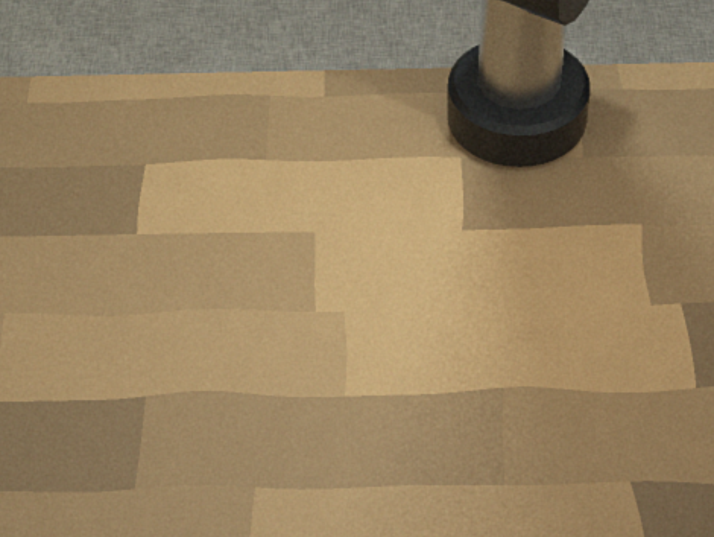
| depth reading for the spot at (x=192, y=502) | 0.777 metres |
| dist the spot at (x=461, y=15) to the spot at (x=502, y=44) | 1.439 metres |
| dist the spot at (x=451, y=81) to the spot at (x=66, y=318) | 0.270 metres |
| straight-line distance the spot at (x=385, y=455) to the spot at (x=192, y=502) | 0.102 metres |
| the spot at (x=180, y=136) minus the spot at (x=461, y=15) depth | -1.336 metres |
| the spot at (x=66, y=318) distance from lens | 0.855 metres |
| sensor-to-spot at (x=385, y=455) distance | 0.790 metres |
